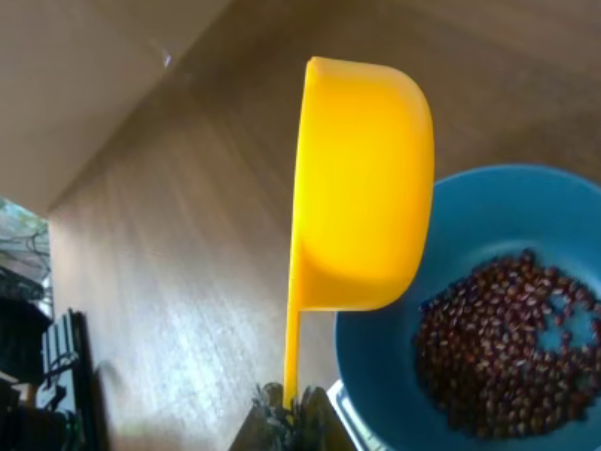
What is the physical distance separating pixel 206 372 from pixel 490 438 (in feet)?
0.980

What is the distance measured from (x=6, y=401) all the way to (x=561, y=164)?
0.539 metres

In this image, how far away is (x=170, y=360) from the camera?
52.8 cm

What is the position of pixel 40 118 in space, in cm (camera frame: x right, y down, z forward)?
(-46.5, -19.2, 86.4)

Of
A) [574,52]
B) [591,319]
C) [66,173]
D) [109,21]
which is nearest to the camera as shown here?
[591,319]

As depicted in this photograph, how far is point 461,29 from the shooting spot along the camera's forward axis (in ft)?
1.635

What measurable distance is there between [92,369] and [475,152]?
1.706ft

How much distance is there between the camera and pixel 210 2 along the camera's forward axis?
880mm

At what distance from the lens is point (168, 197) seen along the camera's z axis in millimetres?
695

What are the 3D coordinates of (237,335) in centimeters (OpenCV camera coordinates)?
(-6.3, 11.1, 48.4)

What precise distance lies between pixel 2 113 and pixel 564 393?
3.016ft

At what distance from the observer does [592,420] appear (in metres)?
0.241

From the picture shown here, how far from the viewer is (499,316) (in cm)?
29.6

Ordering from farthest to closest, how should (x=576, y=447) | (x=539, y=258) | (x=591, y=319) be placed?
(x=539, y=258) → (x=591, y=319) → (x=576, y=447)

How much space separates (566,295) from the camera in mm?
279

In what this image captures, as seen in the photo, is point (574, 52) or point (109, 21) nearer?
point (574, 52)

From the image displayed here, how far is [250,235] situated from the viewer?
544 millimetres

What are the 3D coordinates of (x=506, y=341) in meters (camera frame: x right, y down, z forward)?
(0.123, 0.069, 0.286)

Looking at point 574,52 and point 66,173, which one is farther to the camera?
point 66,173

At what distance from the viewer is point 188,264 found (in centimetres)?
59.2

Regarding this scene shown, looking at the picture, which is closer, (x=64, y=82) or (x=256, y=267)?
(x=256, y=267)

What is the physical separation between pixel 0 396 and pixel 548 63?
23.08 inches

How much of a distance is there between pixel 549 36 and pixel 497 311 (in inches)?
10.79
